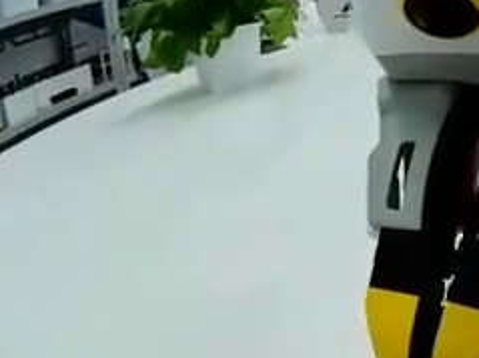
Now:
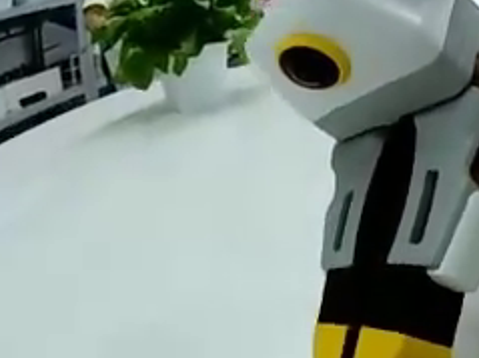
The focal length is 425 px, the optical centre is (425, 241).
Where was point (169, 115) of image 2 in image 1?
[203, 97]
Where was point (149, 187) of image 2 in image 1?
[185, 158]
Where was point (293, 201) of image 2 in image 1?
[335, 163]
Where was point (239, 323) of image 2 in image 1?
[280, 275]
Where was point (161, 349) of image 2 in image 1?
[195, 304]
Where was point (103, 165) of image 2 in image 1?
[137, 143]
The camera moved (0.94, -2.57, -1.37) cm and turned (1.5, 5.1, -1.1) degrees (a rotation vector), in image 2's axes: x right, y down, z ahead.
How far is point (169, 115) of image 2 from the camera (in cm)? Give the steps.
In image 1: (203, 97)
Lens distortion: too large to triangulate
Depth by eye ≈ 70.7 cm
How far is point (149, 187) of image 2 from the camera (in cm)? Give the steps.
In image 1: (185, 158)
Lens distortion: too large to triangulate
Depth by eye ≈ 40.5 cm
